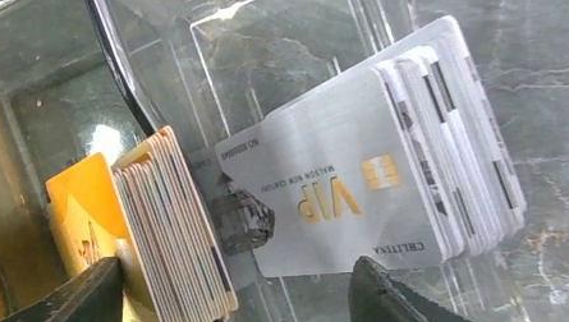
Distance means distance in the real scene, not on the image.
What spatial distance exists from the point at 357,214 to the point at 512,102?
0.076 m

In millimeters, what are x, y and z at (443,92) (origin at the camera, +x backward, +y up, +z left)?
(-151, 18, -41)

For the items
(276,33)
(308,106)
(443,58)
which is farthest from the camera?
(276,33)

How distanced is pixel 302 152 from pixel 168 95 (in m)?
0.069

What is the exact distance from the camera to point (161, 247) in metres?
0.150

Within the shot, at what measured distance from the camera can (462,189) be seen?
0.152 metres

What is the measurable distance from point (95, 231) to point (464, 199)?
4.16 inches

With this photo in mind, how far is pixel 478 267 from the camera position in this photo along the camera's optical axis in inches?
8.16

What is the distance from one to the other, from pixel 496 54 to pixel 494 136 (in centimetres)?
6.4

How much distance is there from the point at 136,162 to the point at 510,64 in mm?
135

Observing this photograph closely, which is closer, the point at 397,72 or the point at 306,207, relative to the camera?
the point at 397,72

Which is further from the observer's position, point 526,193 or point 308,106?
point 526,193

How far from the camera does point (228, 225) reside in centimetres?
22.0

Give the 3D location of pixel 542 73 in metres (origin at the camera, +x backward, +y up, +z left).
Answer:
(-0.203, 0.030, -0.090)

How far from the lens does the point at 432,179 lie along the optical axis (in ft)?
0.500

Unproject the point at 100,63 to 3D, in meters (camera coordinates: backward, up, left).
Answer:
(-0.223, 0.040, 0.075)

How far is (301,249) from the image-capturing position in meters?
0.198

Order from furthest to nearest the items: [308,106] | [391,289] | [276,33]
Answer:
[276,33] → [308,106] → [391,289]

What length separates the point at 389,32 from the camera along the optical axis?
0.208 meters

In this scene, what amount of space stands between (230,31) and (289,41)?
0.076ft

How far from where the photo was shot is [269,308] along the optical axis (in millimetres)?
217

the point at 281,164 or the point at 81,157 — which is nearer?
the point at 281,164

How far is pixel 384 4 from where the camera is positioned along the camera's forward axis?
0.683 ft
